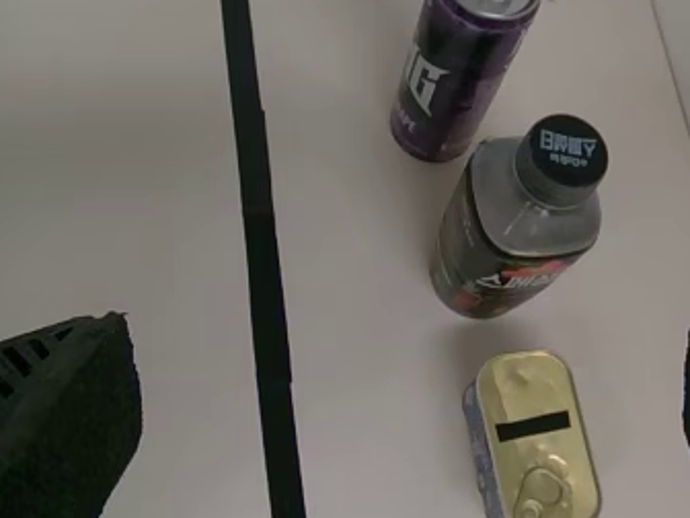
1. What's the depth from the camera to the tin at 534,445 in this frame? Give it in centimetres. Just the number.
42.6
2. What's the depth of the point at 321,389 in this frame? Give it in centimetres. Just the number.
47.2
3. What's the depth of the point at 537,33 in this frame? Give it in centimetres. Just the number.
58.3
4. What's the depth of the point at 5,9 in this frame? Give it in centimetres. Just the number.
54.2
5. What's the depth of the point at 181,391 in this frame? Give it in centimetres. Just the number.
46.4
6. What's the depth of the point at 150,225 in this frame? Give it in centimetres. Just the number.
49.9
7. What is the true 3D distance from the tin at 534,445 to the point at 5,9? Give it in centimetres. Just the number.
42.0
